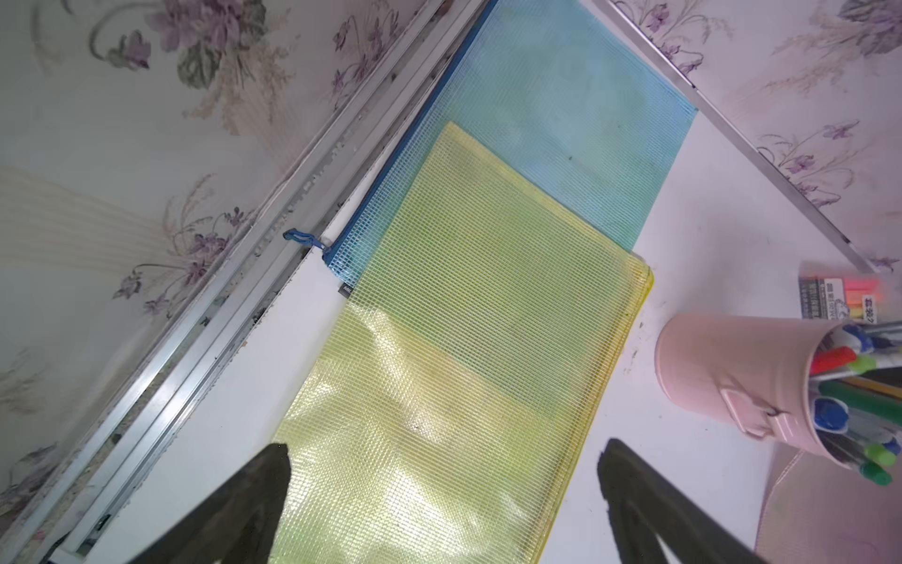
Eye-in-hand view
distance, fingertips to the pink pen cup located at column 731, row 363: 27 cm
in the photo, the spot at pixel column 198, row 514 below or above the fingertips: below
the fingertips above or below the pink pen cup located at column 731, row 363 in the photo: below
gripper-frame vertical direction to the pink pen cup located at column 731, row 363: down
